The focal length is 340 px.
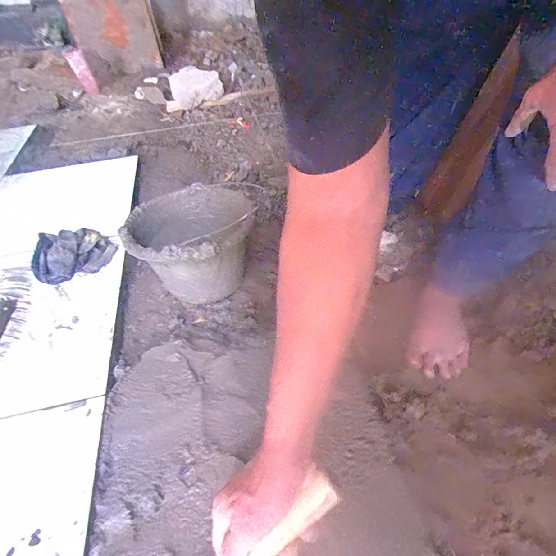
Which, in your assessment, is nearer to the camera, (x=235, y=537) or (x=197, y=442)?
(x=235, y=537)

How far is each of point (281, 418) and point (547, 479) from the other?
0.402m

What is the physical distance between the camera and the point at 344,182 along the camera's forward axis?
26.4 centimetres

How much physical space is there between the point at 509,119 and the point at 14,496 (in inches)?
31.42

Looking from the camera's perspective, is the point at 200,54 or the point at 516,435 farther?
the point at 200,54

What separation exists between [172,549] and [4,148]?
1419 mm

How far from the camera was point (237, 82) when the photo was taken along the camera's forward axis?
5.576 ft

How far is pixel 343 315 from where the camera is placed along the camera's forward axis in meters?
0.292

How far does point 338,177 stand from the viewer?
0.863ft

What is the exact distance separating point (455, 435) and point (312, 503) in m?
0.276

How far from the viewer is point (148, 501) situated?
0.430 meters

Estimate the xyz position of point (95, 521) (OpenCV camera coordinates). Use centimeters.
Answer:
(-22.1, 29.4, 41.5)

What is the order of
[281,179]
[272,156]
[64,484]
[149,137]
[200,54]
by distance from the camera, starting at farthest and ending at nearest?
1. [200,54]
2. [149,137]
3. [272,156]
4. [281,179]
5. [64,484]

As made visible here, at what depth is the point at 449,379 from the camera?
0.542 m

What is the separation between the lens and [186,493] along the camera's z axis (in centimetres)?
43.1

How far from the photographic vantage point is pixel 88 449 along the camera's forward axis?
471 mm

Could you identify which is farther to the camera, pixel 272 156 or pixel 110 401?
pixel 272 156

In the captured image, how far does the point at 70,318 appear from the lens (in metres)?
0.621

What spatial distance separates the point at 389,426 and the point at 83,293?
0.601 m

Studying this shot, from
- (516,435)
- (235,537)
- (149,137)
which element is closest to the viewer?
(235,537)

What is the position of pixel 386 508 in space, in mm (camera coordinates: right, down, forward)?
(130, 277, 413)

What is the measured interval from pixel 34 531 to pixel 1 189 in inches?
47.43

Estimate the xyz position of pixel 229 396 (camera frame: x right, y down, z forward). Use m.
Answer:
(-0.074, 0.179, 0.516)
